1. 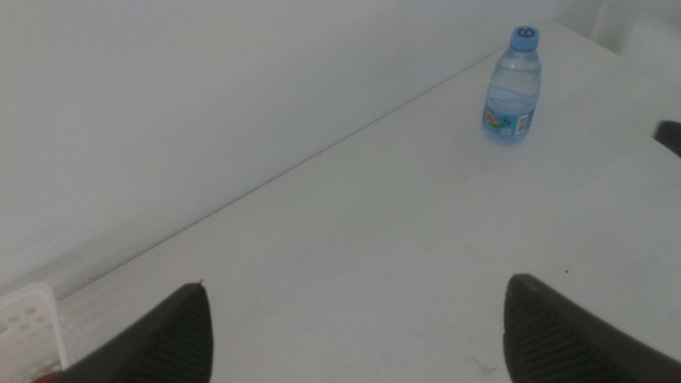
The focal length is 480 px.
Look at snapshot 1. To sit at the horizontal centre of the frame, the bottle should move left.
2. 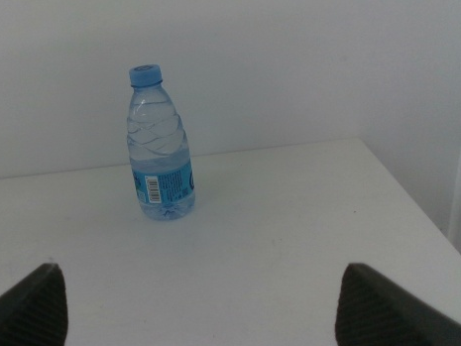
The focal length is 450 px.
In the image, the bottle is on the left.
